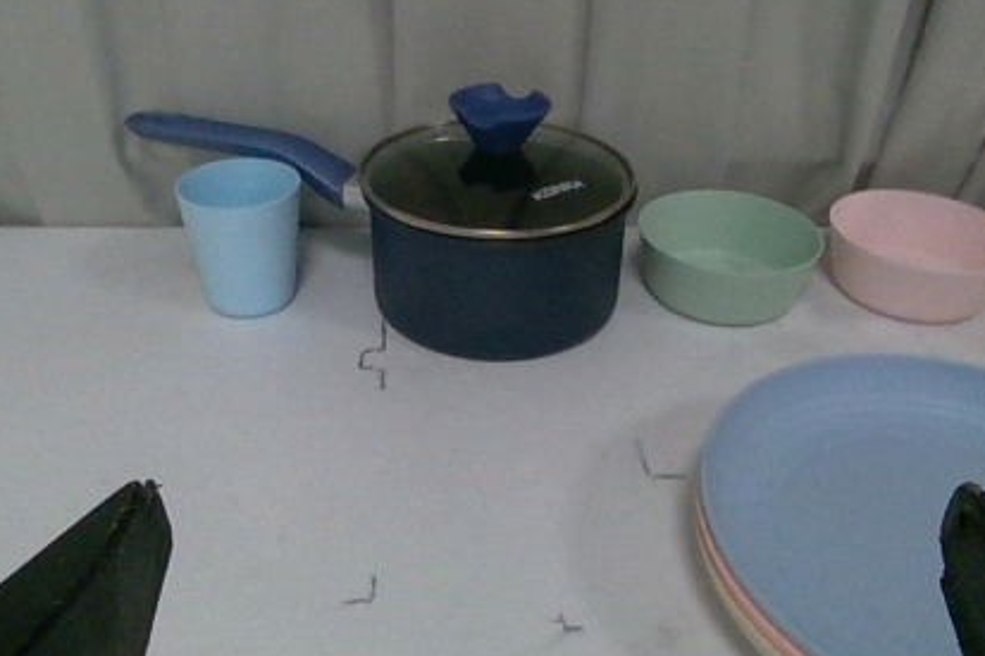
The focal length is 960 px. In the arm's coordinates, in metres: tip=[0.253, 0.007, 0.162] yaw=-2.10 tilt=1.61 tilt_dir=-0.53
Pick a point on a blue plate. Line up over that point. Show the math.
Blue plate: pixel (924, 504)
Spot straight below the gripper: below the image
Gap right in the image ≈ 0.221 m
Gap up in the image ≈ 0.270 m
Image right, in the arm's axes = (cos(yaw), sin(yaw)) = (cos(-2.10), sin(-2.10)) = (-0.505, -0.863)
Image up, in the arm's axes = (-sin(yaw), cos(yaw)) = (0.863, -0.505)
Move = gap right × image right + gap up × image up = 0.221 × (-0.505, -0.863) + 0.270 × (0.863, -0.505) = (0.121, -0.327) m
Goal = tip + move = (0.253, 0.007) + (0.121, -0.327) = (0.374, -0.320) m
Distance to move = √(0.121² + (-0.327)²) = 0.349 m
Lined up already (within 0.02 m)? 0.349 ≥ 0.02, so no
